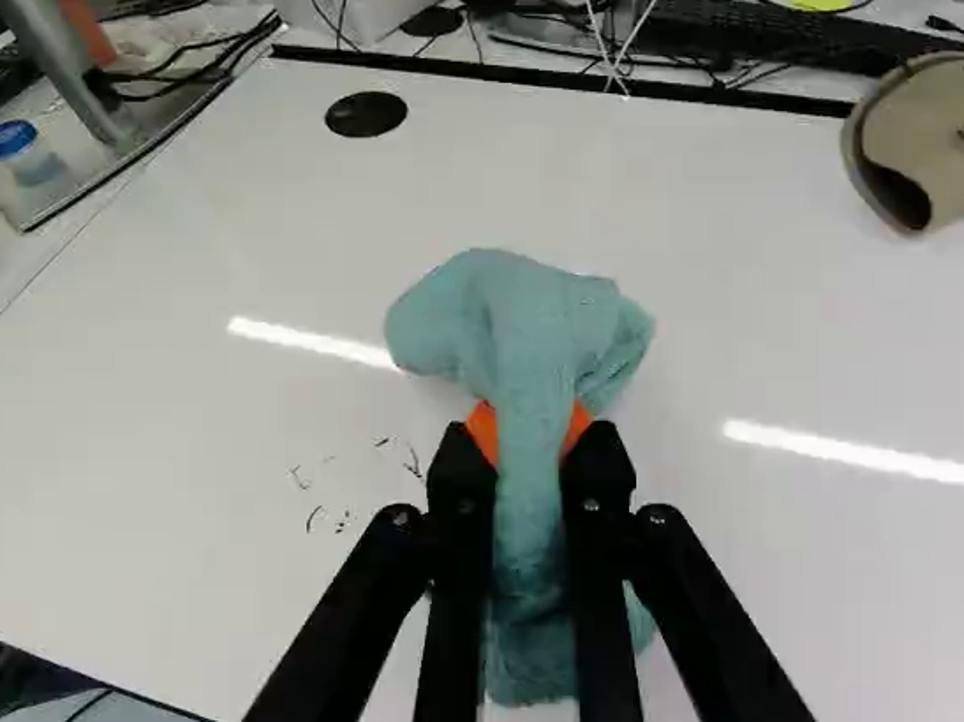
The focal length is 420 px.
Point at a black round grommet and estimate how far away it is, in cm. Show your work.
Location: (365, 115)
Opposite edges: (325, 115), (406, 115)
Span in the image = 406 - 325 = 81 px
Actual span: about 9.0 cm
Distance = focal length * actual span / span in the image = 420 * 9.0 / 81 = 46.7 cm
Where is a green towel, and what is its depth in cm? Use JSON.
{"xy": [519, 331], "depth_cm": 14.3}
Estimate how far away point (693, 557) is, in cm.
11.0
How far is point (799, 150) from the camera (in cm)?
43.2
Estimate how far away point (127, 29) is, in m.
0.666
